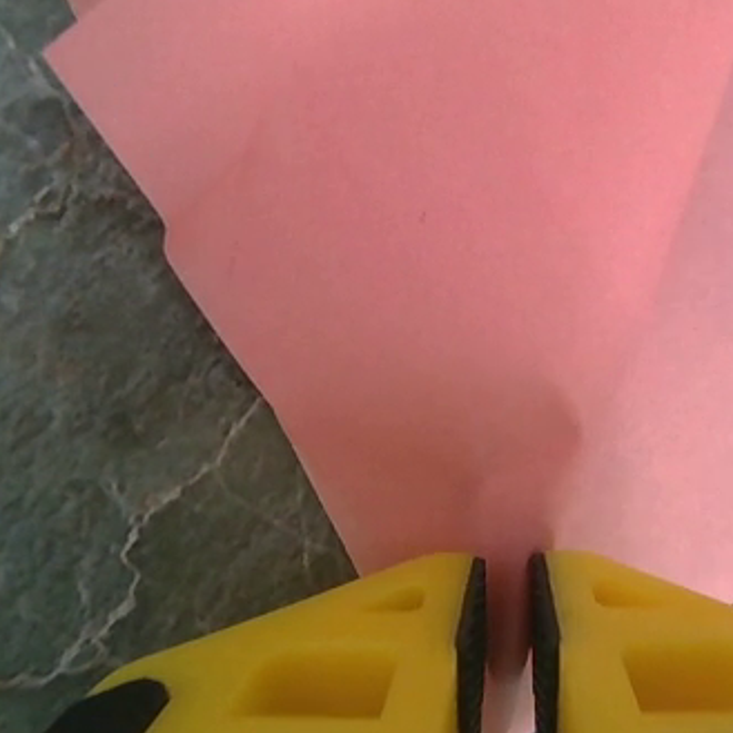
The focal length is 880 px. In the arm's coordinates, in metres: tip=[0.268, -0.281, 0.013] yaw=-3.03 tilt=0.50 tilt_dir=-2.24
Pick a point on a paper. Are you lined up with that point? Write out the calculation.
Paper: pixel (558, 125)
Spot straight below the gripper: (505, 590)
Offset right in the image ≈ 0.007 m
Offset up in the image ≈ 0.050 m
Image right, in the arm's axes = (cos(yaw), sin(yaw)) = (cos(-3.03), sin(-3.03)) = (-0.994, -0.111)
Image up, in the arm's axes = (-sin(yaw), cos(yaw)) = (0.111, -0.994)
Move = offset right · image right + offset up · image up = 0.007 · (-0.994, -0.111) + 0.050 · (0.111, -0.994) = (-0.001, -0.050) m
New position = tip + move = (0.268, -0.281) + (-0.001, -0.050) = (0.267, -0.331) m
Distance to move = √((-0.001)² + (-0.050)²) = 0.050 m
Lined up (within 0.02 m)? 0.050 ≥ 0.02, so no
